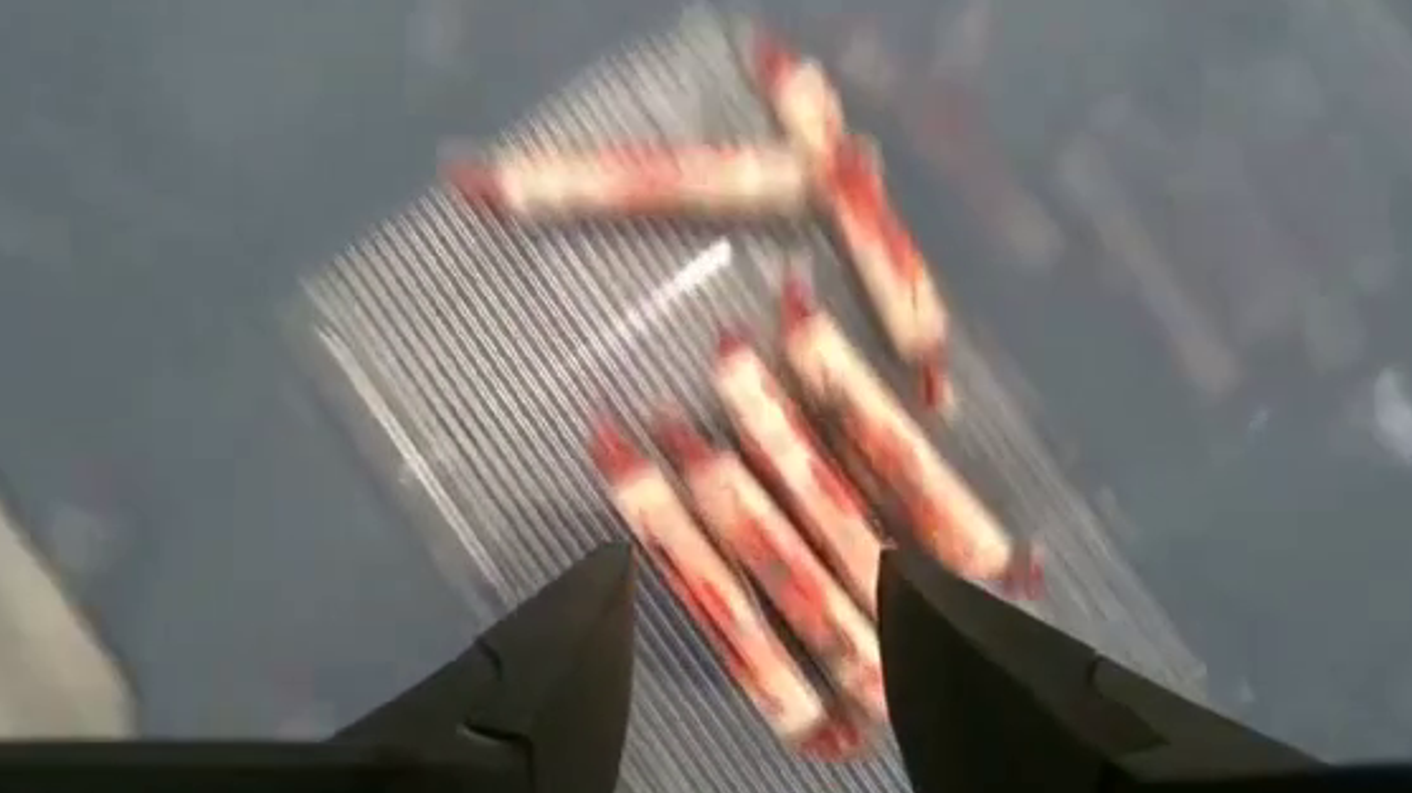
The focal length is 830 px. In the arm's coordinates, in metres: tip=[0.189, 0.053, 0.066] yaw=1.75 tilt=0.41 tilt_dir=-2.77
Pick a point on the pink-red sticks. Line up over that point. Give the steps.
Pink-red sticks: pixel (812, 490)
Spot straight below the gripper: (761, 533)
Gap right in the image: about 0.011 m
Gap up in the image: about 0.009 m
Image right, in the arm's axes = (cos(yaw), sin(yaw)) = (cos(1.75), sin(1.75)) = (-0.178, 0.984)
Image up, in the arm's axes = (-sin(yaw), cos(yaw)) = (-0.984, -0.178)
Move = gap right * image right + gap up * image up = 0.011 * (-0.178, 0.984) + 0.009 * (-0.984, -0.178) = (-0.011, 0.009) m
Target = tip + move = (0.189, 0.053) + (-0.011, 0.009) = (0.178, 0.062) m
Distance to move = sqrt((-0.011)^2 + 0.009^2) = 0.014 m
Lined up to begin with (within 0.02 m)? 0.014 < 0.02, so yes
